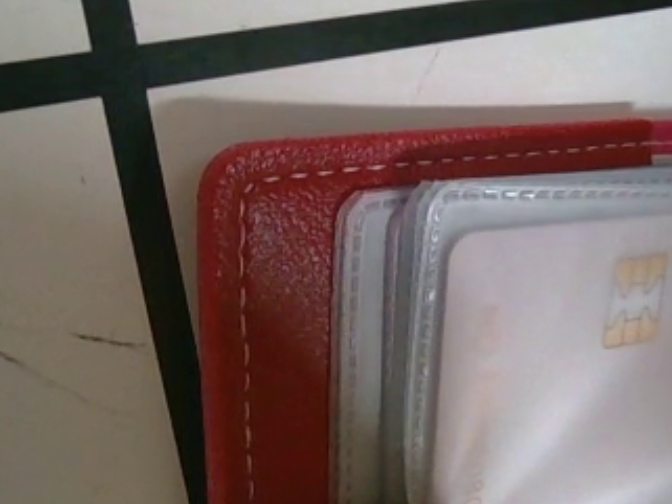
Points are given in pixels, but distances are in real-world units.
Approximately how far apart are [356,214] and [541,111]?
29mm

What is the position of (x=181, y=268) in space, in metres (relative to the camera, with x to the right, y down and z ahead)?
(-0.015, 0.002, 0.083)

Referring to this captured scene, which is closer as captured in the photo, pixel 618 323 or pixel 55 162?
pixel 55 162

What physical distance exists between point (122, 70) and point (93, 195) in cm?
1.2

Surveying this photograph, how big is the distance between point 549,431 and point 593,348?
0.011 meters

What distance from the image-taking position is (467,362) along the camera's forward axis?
89 mm

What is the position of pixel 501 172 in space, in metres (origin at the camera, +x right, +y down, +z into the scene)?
(0.018, -0.009, 0.090)

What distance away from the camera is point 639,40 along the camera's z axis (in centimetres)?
9.9

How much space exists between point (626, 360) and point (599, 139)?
2.7 cm

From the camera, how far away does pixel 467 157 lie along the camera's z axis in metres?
0.087

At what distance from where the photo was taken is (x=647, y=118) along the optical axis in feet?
0.338

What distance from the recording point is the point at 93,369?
82 mm

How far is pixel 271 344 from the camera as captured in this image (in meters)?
0.084

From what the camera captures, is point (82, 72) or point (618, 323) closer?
point (82, 72)

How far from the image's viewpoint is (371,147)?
0.083 meters

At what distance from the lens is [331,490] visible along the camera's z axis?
0.091 meters

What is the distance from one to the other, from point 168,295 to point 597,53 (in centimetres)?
5.7

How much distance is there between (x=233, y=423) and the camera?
3.32 inches

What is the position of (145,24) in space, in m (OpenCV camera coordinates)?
(-0.017, -0.020, 0.075)

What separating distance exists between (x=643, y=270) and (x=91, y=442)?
64 mm
